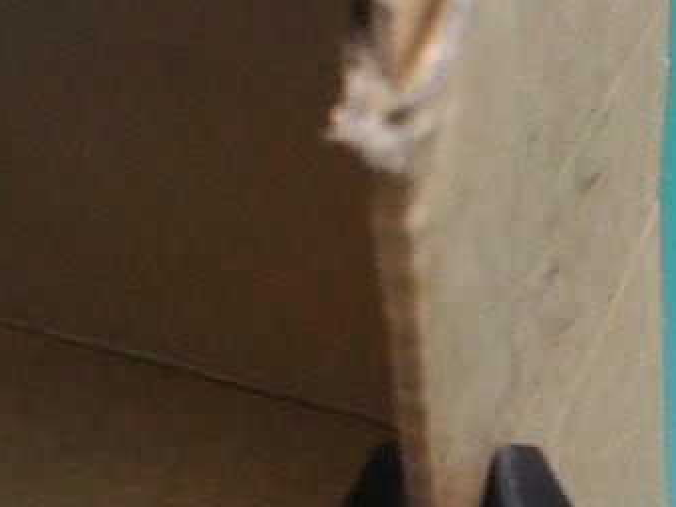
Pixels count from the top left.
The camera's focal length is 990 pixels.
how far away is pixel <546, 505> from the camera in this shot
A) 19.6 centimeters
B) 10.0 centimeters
B
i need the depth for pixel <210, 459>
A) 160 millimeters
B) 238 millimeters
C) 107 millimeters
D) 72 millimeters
B
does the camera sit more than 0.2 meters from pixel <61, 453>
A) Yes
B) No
A
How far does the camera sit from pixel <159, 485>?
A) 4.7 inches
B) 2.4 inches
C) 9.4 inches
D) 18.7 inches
C
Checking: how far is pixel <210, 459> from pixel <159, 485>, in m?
0.013 meters
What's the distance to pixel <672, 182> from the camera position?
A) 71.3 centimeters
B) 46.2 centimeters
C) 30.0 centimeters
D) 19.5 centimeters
C
